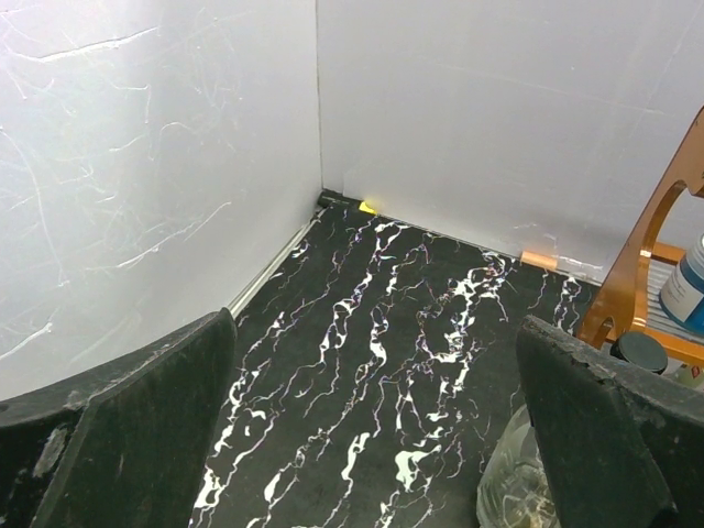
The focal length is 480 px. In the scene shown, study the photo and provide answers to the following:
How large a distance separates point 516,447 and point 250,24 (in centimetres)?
47.1

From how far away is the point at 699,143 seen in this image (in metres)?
0.349

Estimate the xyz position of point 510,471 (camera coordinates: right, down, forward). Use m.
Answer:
(0.117, 0.152, 0.340)

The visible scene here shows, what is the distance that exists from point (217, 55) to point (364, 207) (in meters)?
0.339

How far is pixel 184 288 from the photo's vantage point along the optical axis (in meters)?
0.546

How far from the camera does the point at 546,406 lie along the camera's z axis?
0.120 meters

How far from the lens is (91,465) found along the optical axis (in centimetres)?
7.9

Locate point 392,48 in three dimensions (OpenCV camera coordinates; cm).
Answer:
(5.1, -27.1, 59.8)

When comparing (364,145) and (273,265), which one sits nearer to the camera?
(273,265)

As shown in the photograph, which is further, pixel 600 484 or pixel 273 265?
pixel 273 265

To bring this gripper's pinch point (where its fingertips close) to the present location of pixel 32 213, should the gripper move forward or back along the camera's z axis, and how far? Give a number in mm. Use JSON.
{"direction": "forward", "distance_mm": 206}

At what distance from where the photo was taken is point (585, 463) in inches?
3.81

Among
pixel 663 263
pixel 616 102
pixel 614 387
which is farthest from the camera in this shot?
pixel 616 102

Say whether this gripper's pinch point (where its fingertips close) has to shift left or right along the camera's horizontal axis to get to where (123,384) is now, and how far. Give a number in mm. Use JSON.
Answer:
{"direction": "left", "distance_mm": 49}

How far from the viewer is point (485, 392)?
20.39 inches

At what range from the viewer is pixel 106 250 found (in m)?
0.428

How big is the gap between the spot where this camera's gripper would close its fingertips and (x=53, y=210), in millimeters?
325

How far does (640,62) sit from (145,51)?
487mm

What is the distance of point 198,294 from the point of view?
0.576m

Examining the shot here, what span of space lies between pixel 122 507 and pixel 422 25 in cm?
59.3

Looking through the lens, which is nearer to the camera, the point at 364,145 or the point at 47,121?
the point at 47,121

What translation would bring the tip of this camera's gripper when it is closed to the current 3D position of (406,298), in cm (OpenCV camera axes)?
(6.5, 2.6, 46.6)

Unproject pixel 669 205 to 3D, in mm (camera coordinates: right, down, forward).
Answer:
(281, -52, 403)

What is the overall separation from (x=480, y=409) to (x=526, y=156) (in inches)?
12.88

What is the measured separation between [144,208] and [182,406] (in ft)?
1.250

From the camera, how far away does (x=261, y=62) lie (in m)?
0.537

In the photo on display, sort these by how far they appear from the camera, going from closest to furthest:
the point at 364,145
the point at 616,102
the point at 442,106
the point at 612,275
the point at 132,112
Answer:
the point at 132,112
the point at 612,275
the point at 616,102
the point at 442,106
the point at 364,145
